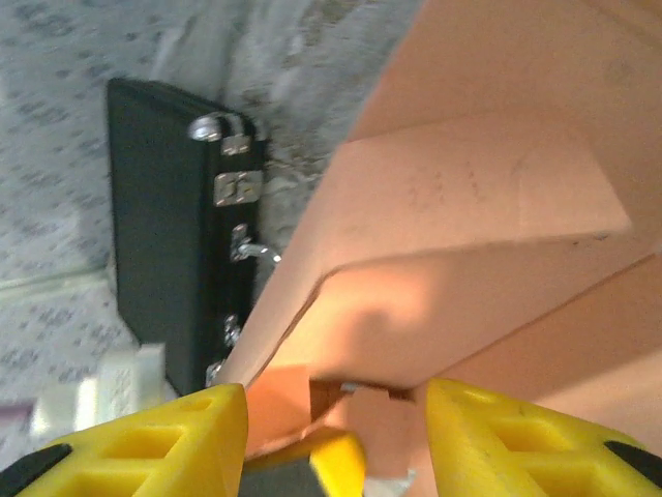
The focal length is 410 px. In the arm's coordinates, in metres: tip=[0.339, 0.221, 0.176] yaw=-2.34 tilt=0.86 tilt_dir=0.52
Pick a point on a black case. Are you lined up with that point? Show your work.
Black case: at (180, 284)
Going straight down, the gripper lands at: (573, 270)
Gap right in the image ≈ -0.287 m
Gap up in the image ≈ -0.054 m
Image right, in the arm's axes = (cos(yaw), sin(yaw)) = (cos(-2.34), sin(-2.34)) = (-0.696, -0.718)
Image up, in the arm's axes = (-sin(yaw), cos(yaw)) = (0.718, -0.696)
Move = gap right · image right + gap up · image up = -0.287 · (-0.696, -0.718) + (-0.054) · (0.718, -0.696) = (0.161, 0.244) m
New position = tip + move = (0.339, 0.221) + (0.161, 0.244) = (0.500, 0.465) m
Distance to move = √(0.161² + 0.244²) = 0.292 m
Lined up (within 0.02 m)? 0.292 ≥ 0.02, so no
